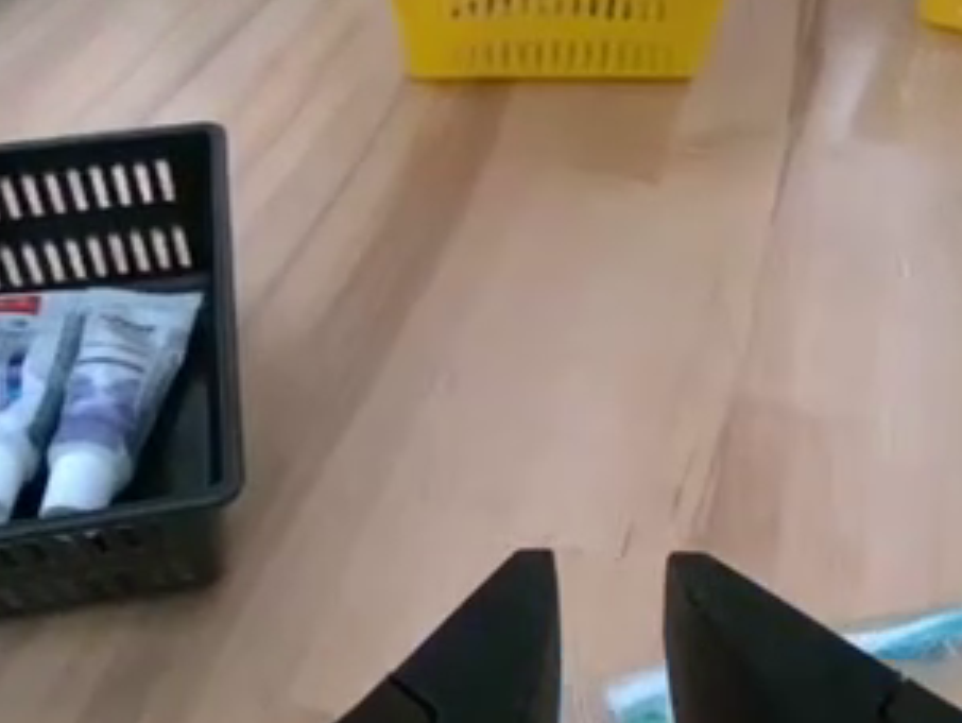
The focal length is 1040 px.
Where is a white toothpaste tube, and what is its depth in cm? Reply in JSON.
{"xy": [141, 323], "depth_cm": 32.6}
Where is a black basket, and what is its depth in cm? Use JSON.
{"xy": [71, 211], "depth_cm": 33.2}
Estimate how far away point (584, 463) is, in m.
0.310
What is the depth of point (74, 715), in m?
0.250
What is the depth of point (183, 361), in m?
0.328
